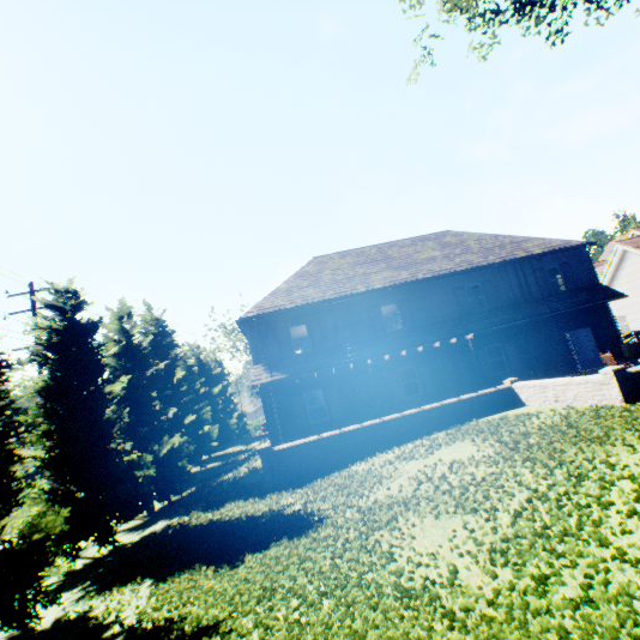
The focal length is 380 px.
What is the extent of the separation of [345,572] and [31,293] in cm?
1904

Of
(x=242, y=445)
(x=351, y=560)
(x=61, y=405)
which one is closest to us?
(x=351, y=560)

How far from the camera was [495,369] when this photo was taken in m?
20.8

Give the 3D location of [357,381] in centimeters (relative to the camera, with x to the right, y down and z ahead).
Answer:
(197, 319, 1967)

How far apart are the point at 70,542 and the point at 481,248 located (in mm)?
24509

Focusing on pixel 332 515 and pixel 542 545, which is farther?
pixel 332 515

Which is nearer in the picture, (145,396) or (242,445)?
(145,396)

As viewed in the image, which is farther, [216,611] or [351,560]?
[216,611]

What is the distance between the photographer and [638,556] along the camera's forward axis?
3.95m

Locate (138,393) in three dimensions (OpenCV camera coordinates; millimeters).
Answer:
(-9328, 3814, 20035)

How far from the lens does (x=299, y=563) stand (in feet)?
22.8

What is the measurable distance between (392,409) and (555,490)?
13.6 metres

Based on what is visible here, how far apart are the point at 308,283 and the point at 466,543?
18015 millimetres

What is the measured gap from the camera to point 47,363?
14683 mm

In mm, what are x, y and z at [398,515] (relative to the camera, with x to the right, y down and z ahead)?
(1529, 3791, 7370)

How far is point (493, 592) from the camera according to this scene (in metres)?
4.07

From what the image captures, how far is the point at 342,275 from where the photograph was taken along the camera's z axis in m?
22.8

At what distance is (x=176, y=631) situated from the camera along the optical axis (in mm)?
6410

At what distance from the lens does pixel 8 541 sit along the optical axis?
31.9 ft

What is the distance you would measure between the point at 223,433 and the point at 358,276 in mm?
21502

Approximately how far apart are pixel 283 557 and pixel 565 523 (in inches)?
199

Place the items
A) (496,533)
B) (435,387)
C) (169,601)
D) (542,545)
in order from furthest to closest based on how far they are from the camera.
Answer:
(435,387) → (169,601) → (496,533) → (542,545)

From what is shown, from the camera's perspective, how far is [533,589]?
3.95 m
